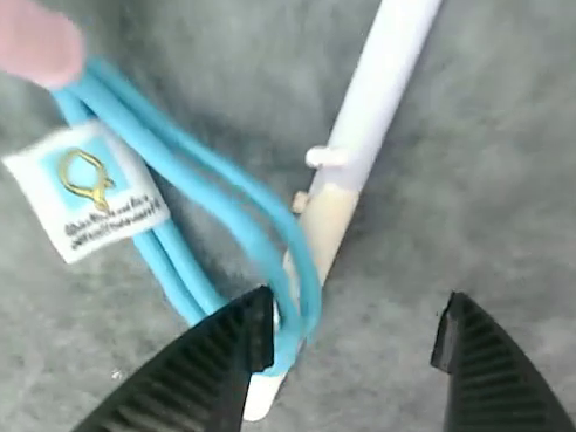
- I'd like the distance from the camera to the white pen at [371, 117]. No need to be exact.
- 13 centimeters
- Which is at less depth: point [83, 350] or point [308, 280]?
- point [308, 280]
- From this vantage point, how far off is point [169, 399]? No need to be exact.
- 10 centimeters
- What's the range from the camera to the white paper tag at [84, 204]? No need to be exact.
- 14 centimeters
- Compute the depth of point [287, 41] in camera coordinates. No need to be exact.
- 13 centimeters
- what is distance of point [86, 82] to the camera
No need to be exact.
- 12 centimeters
